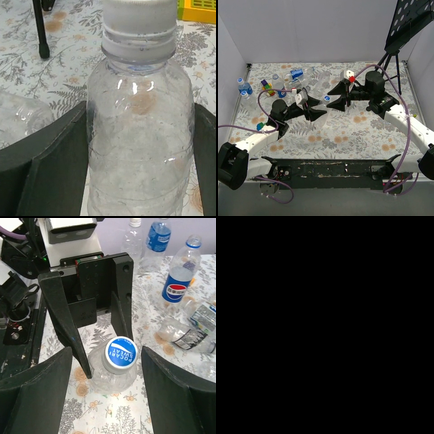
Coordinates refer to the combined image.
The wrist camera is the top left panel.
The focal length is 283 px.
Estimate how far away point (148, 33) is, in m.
0.105
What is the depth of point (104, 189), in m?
0.133
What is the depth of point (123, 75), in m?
0.116
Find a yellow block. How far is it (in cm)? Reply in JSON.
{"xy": [205, 6], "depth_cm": 60.0}
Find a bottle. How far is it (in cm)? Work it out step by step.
Position in the image: (140, 144)
Edges: (87, 113), (194, 113)
Span in the image = 194 - 87 = 107 px
True span ≈ 4.8 cm
Distance from the camera = focal length · true span / span in the image = 283 · 4.8 / 107 = 12.7 cm
